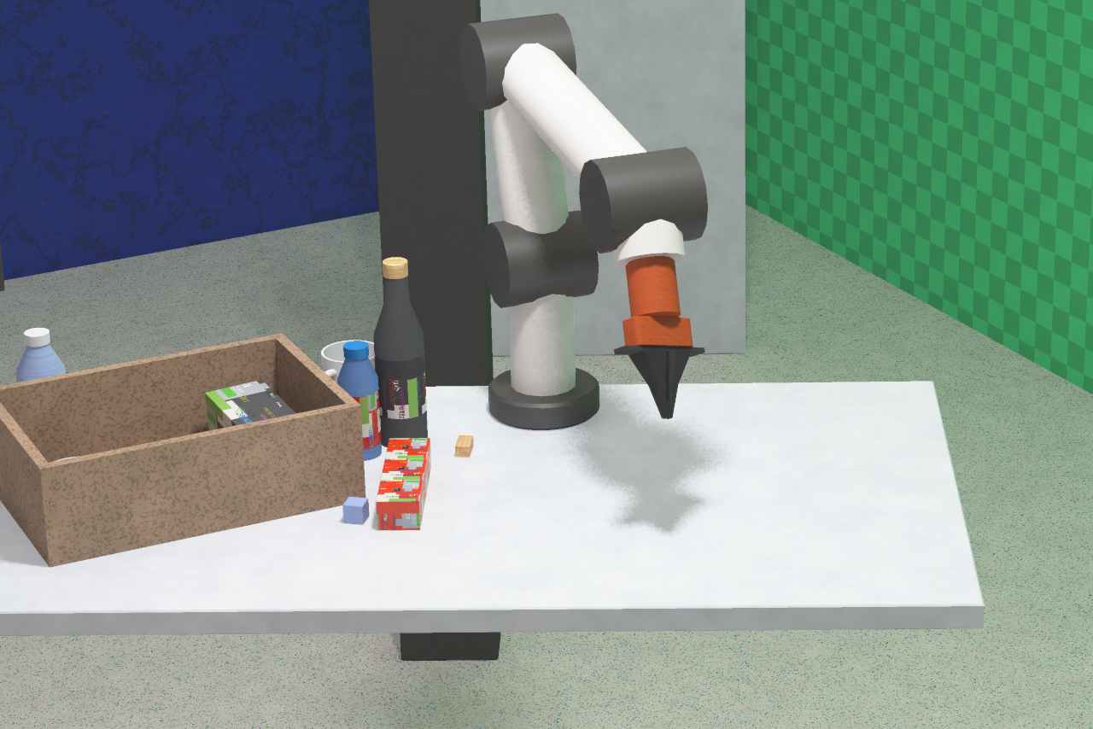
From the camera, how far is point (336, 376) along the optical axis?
12.089ft

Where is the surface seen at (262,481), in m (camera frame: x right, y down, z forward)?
(-0.324, 0.133, 3.425)

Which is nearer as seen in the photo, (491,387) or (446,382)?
(491,387)

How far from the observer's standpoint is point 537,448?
3620 mm

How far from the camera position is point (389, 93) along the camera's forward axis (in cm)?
478.1

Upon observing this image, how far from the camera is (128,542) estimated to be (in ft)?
11.083

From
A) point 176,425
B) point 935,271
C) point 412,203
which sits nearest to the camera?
point 176,425

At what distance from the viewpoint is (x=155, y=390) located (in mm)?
3605

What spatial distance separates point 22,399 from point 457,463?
519 millimetres

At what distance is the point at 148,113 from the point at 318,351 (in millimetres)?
863

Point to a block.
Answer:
(464, 446)

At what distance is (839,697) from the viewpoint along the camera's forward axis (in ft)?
16.410

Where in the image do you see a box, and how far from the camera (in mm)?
[404, 484], 3441 mm

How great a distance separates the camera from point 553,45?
3.588m

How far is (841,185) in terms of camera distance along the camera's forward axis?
22.740 feet

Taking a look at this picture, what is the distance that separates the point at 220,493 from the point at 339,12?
387.8 cm

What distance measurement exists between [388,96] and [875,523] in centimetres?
163.6

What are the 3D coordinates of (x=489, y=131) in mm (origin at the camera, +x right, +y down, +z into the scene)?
(-119, -488, 6271)

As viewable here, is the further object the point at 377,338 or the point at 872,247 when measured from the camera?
the point at 872,247
